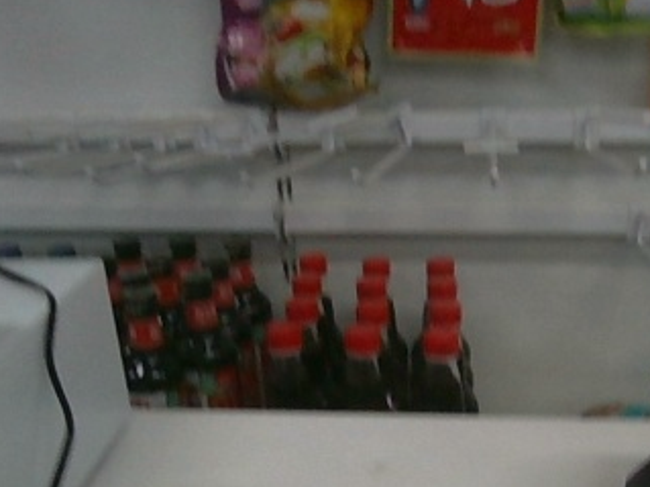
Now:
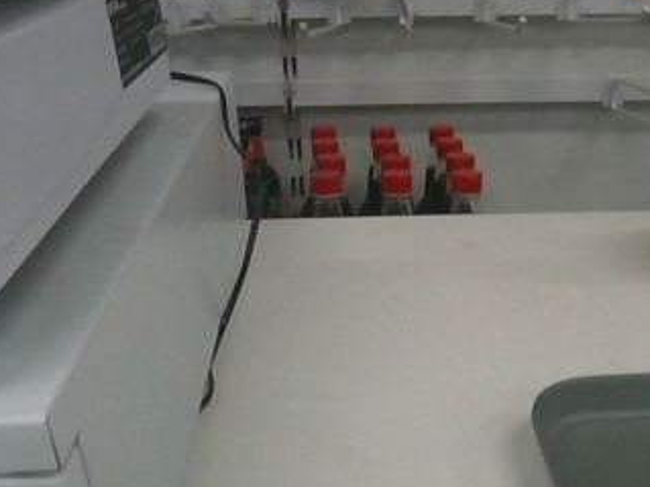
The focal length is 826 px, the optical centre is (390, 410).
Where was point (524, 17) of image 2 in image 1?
[538, 144]
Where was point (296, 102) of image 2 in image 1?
[289, 228]
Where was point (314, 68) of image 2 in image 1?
[310, 191]
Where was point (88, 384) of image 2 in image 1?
out of view
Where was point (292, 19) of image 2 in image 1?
[283, 145]
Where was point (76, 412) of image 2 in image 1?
out of view
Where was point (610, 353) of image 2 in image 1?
out of view
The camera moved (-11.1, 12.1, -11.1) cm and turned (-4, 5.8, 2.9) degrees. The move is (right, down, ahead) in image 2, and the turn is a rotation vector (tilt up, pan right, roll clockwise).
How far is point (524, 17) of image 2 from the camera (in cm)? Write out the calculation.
Match in image 1: (538, 144)
Lens distortion: small
Without the rotation = (538, 144) rotated by (4, -5.8, -2.9) degrees = (440, 77)
Shift in x = 440 − 524 = -84 px
Pixels from centre = 440 − 390 = 50 px
Depth = (focal length × move right − pixels from centre × move ahead) / shift = (826 × (-11.1) − 50 × (-11.1)) / (-84) = (-9168.6 − (-555)) / (-84) = -8613.6 / (-84) = 102.5 cm
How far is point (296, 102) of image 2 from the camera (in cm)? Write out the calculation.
Match in image 1: (289, 228)
Lens distortion: small
Without the rotation = (289, 228) rotated by (4, -5.8, -2.9) degrees = (189, 170)
Shift in x = 189 − 296 = -107 px
Pixels from centre = 189 − 390 = -201 px
Depth = (focal length × move right − pixels from centre × move ahead) / shift = (826 × (-11.1) − (-201) × (-11.1)) / (-107) = (-9168.6 − 2231.1) / (-107) = -11399.7 / (-107) = 106.5 cm
